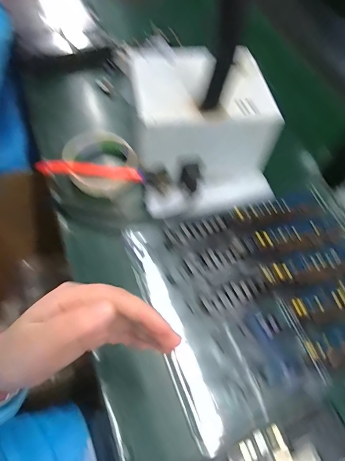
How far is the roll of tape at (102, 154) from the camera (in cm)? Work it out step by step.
Opposite edges: (61, 157), (137, 157)
Physical span ≈ 9.8 cm
Span in the image = 137 - 61 = 76 px
Focal length ≈ 330 px
Distance from the camera = focal length · physical span / span in the image = 330 · 9.8 / 76 = 42.6 cm
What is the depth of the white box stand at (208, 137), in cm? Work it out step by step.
Opposite edges: (201, 47), (201, 215)
Physical span ≈ 20.0 cm
Span in the image = 215 - 47 = 168 px
Distance from the camera = focal length · physical span / span in the image = 330 · 20.0 / 168 = 39.3 cm
